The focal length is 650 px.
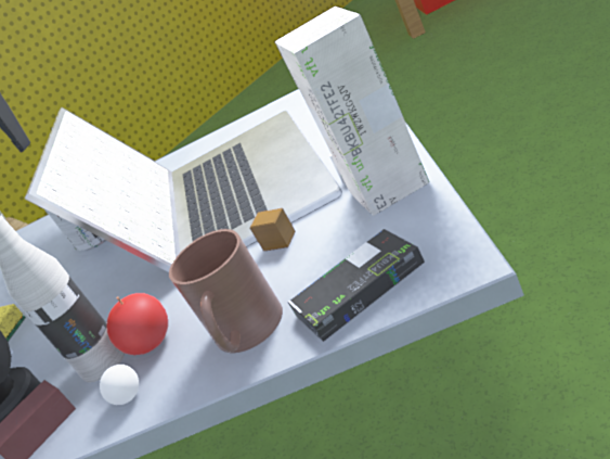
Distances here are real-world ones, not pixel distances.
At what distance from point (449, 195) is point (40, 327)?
466 millimetres

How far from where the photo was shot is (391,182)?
29.19 inches

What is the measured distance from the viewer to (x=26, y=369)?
752 mm

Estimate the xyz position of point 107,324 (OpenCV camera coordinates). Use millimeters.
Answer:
(-218, 105, 709)

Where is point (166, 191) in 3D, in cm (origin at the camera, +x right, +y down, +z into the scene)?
(-21.9, -6.0, 101.3)

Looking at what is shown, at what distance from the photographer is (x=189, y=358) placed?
2.266ft

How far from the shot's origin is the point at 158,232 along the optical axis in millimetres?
867

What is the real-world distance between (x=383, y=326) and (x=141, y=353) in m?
0.278

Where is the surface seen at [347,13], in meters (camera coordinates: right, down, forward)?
(0.044, -0.224, 0.670)

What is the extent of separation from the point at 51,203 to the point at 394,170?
39.8cm

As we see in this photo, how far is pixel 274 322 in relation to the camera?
2.184ft

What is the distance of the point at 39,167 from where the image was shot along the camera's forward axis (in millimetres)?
794

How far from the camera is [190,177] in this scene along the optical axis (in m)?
1.050

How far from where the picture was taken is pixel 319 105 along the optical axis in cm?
68.0

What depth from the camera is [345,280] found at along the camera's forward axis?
0.645m
